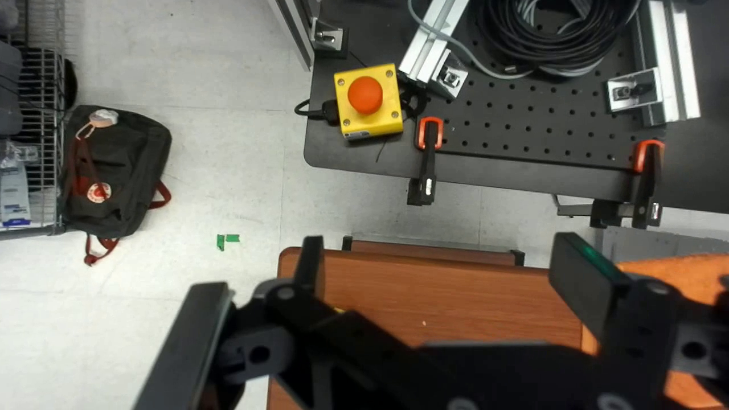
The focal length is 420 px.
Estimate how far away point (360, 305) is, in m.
0.54
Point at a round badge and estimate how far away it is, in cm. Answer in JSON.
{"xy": [98, 193], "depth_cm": 122.3}
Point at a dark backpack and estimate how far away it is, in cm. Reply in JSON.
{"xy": [117, 171], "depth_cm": 121.5}
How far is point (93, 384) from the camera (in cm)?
136.5
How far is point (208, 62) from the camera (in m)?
1.32
